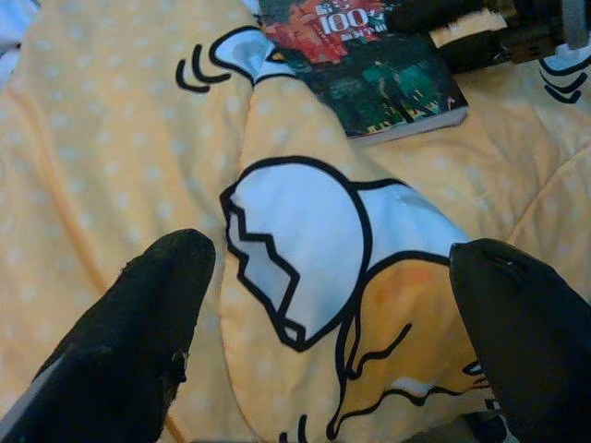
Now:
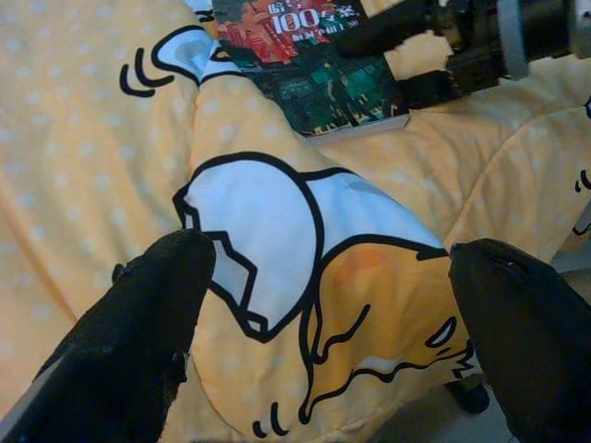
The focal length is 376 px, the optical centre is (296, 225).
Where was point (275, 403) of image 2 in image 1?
[304, 416]
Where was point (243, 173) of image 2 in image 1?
[293, 176]
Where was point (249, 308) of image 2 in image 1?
[288, 315]
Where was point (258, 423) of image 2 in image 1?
[285, 434]
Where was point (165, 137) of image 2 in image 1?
[217, 133]
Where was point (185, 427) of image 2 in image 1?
[214, 430]
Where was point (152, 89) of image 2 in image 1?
[208, 86]
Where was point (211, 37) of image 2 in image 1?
[266, 38]
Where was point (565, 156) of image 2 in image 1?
out of view
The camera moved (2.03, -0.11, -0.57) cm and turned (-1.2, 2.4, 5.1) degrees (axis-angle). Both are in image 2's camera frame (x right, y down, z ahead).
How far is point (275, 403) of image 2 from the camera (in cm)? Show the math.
Same point in image 1: (304, 416)
Lens distortion: small
Without the rotation = (304, 416) rotated by (1.2, -2.4, -5.1) degrees = (305, 405)
Parallax in x = 305 - 275 = 30 px
Pixels from centre = 305 - 296 = 9 px
Depth = (focal length · move right - pixels from centre · move ahead) / parallax = (376 · 2.03 - 9 · (-0.57)) / 30 = (763.28 - (-5.13)) / 30 = 768.41 / 30 = 25.6 cm
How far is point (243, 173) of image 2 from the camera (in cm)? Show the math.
Same point in image 1: (293, 176)
Lens distortion: small
Without the rotation = (293, 176) rotated by (1.2, -2.4, -5.1) degrees = (273, 169)
Parallax in x = 273 - 243 = 30 px
Pixels from centre = 273 - 296 = -23 px
Depth = (focal length · move right - pixels from centre · move ahead) / parallax = (376 · 2.03 - (-23) · (-0.57)) / 30 = (763.28 - 13.11) / 30 = 750.17 / 30 = 25.0 cm
